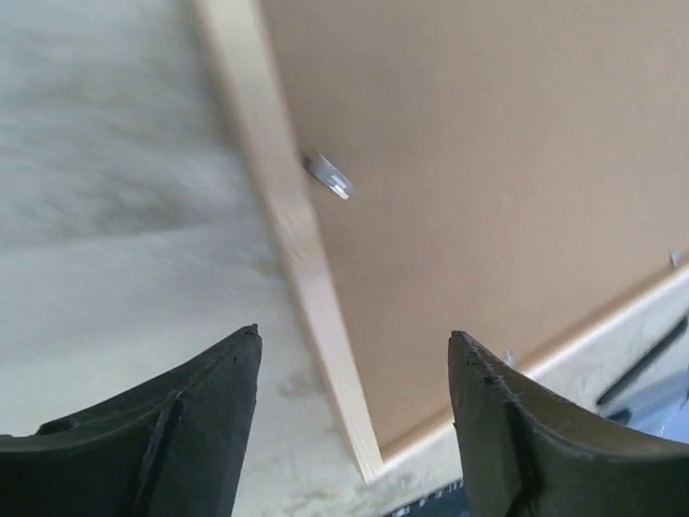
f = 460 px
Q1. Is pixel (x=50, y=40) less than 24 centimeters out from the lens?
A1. yes

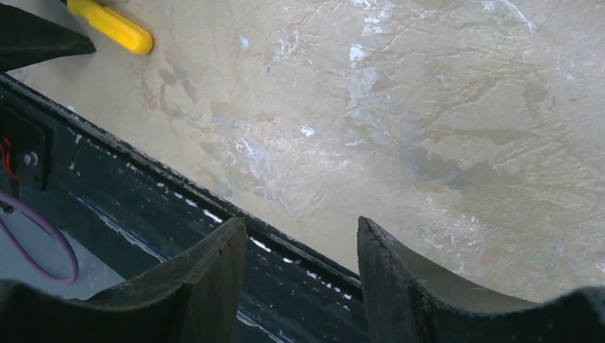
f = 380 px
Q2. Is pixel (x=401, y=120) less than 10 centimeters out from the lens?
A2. no

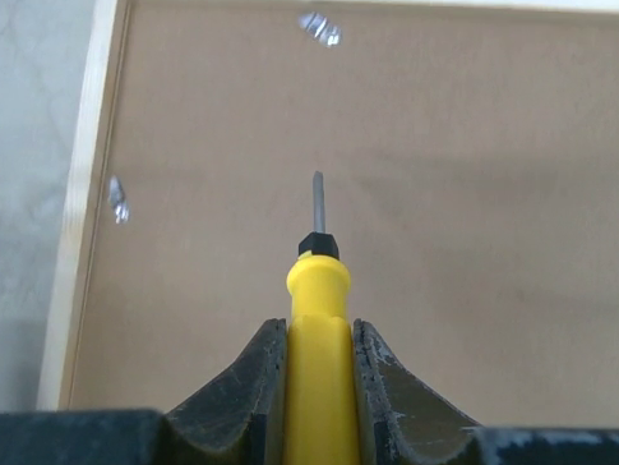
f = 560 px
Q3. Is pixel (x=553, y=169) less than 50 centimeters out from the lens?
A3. yes

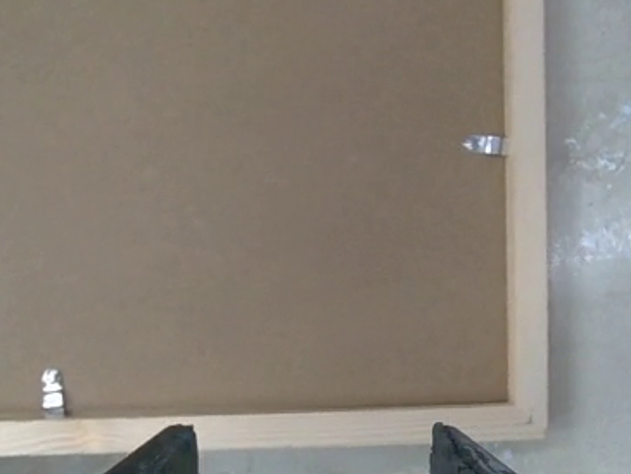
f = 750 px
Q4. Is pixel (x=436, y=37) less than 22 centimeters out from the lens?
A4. no

